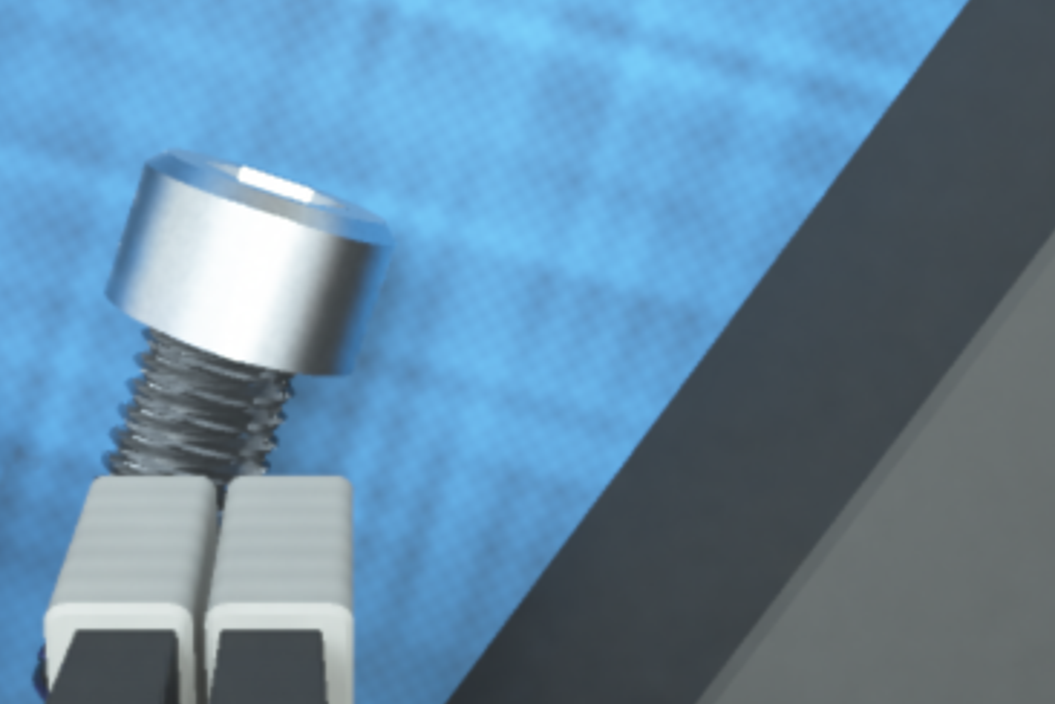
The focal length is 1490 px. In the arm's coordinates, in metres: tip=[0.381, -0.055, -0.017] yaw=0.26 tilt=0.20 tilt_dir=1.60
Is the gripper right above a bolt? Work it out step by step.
Bolt: pixel (237, 307)
Going straight down, the gripper lands at: (237, 510)
Error right in the image ≈ 0.001 m
Error up in the image ≈ 0.022 m
Image right, in the arm's axes = (cos(yaw), sin(yaw)) = (cos(0.26), sin(0.26)) = (0.966, 0.257)
Image up, in the arm's axes = (-sin(yaw), cos(yaw)) = (-0.257, 0.966)
Move = error right * image right + error up * image up = 0.001 * (0.966, 0.257) + 0.022 * (-0.257, 0.966) = (-0.005, 0.022) m
Goal = tip + move = (0.381, -0.055) + (-0.005, 0.022) = (0.376, -0.033) m
Distance to move = sqrt((-0.005)^2 + 0.022^2) = 0.023 m
Lined up (within 0.02 m)? 0.023 >= 0.02, so no
